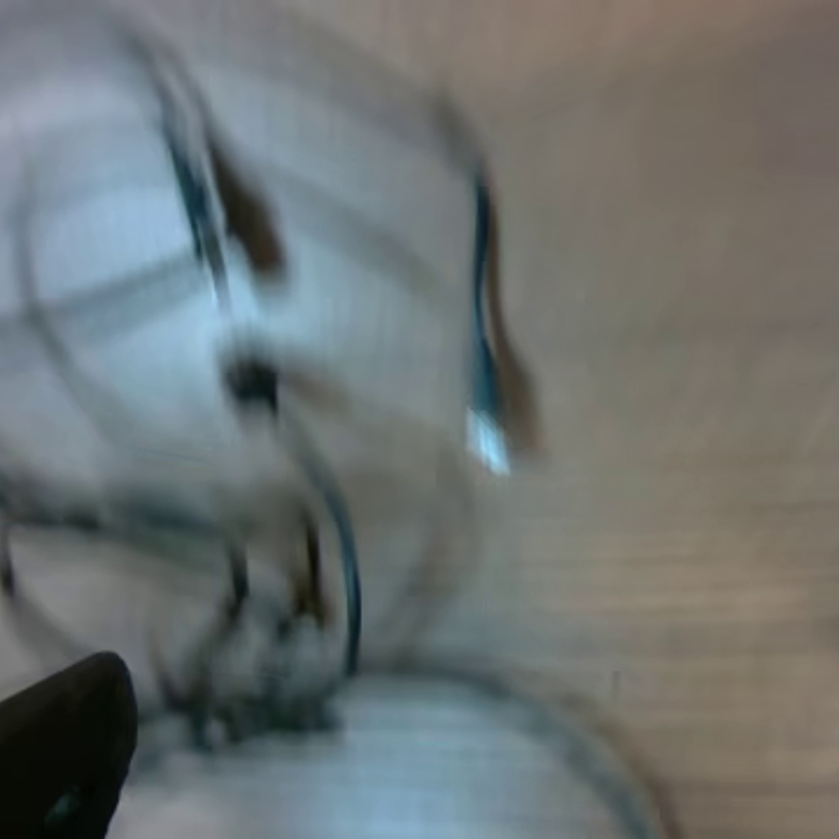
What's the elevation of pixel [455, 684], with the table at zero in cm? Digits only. 0.0
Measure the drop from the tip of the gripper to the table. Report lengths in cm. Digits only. 11.8
